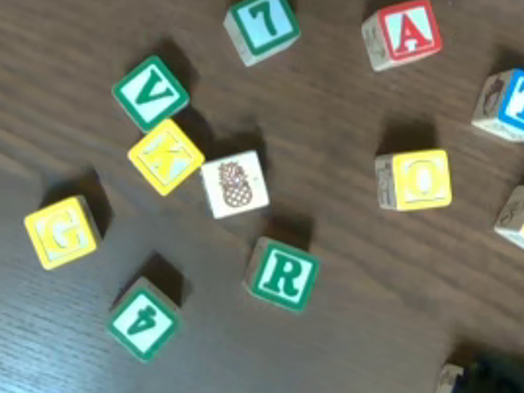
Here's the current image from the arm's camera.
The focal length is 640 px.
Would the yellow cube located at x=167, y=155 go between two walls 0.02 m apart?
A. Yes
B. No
B.
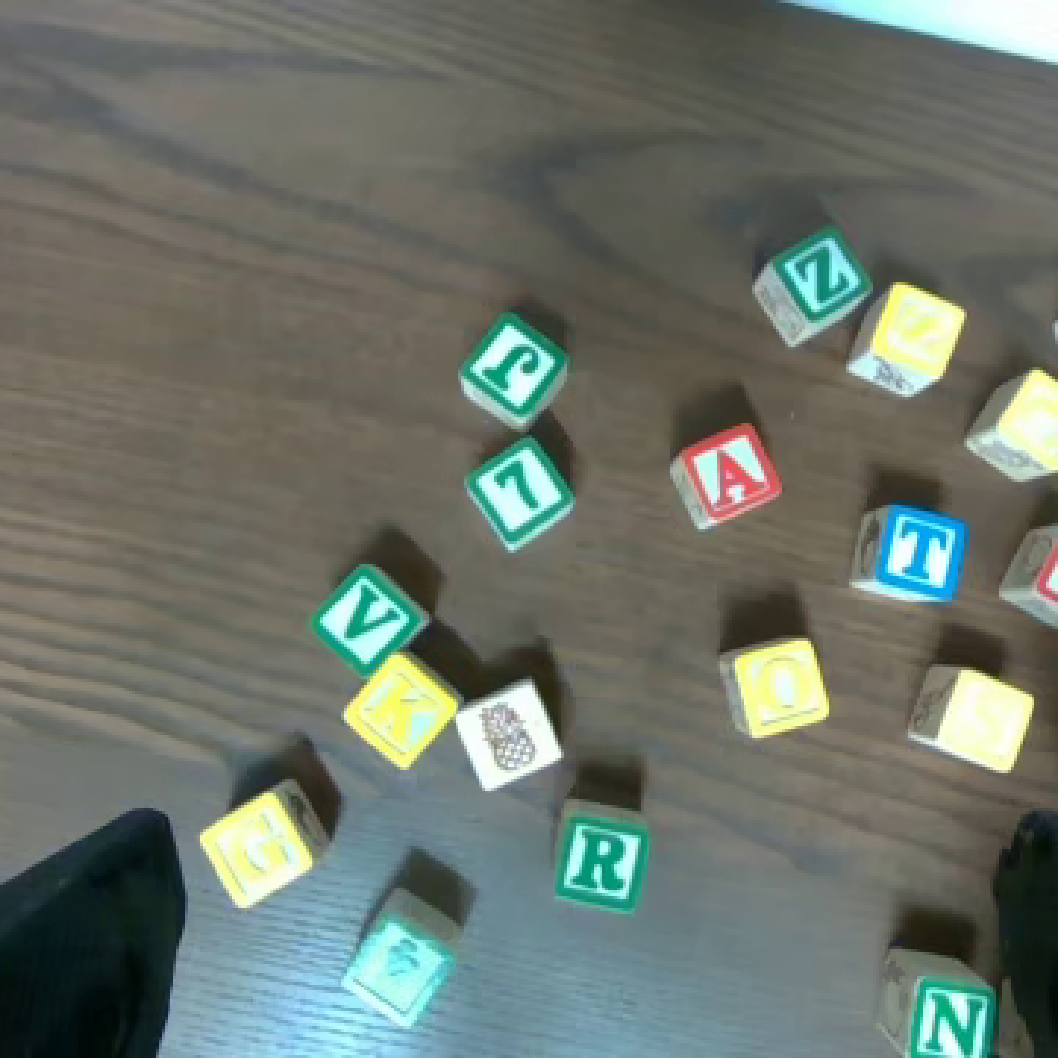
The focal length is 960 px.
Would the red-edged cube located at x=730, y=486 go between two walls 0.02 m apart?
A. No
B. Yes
A.
